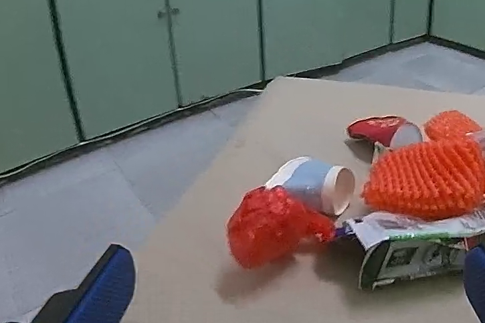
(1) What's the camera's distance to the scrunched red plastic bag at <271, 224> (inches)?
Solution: The scrunched red plastic bag at <271, 224> sits about 12.7 in away.
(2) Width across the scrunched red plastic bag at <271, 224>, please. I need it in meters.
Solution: I'd put it at 0.075 m.
